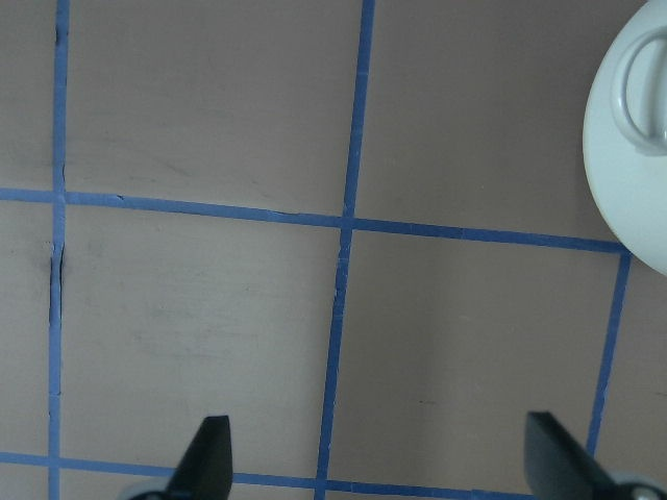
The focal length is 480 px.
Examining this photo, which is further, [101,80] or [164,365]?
[164,365]

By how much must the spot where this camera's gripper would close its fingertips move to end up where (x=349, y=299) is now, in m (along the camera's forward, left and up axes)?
(0.253, 0.002, 0.015)

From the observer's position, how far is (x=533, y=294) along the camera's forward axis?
1.361 ft

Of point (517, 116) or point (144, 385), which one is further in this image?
point (144, 385)

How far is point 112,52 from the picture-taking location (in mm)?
383

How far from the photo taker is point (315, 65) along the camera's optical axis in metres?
0.386

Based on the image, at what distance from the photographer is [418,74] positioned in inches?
15.28

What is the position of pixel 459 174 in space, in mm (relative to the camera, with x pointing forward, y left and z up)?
(400, -100, 62)

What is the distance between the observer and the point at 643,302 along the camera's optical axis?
16.42 inches

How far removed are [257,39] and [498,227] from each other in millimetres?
250

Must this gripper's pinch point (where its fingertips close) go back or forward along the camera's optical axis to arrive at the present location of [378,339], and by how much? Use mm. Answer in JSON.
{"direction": "forward", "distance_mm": 258}

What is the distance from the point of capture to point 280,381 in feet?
1.389

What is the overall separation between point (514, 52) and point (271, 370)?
333 mm

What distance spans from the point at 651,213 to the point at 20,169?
1.570 feet

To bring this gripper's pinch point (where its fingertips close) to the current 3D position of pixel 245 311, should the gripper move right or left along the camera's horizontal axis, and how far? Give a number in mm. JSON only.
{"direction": "left", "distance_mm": 91}

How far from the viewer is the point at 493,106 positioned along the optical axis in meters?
0.392

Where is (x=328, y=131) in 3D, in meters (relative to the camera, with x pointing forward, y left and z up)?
(0.394, 0.008, 0.096)

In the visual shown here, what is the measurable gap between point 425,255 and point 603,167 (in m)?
0.148

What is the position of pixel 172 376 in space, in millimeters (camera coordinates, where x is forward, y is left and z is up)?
(422, 145, -112)

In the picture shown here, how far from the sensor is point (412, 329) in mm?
418

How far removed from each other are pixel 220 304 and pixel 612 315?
0.339 m

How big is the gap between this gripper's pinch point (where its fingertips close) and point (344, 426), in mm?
287

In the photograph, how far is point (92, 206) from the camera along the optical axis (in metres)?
0.400

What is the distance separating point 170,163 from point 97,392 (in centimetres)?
21.2

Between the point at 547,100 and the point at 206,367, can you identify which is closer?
the point at 547,100
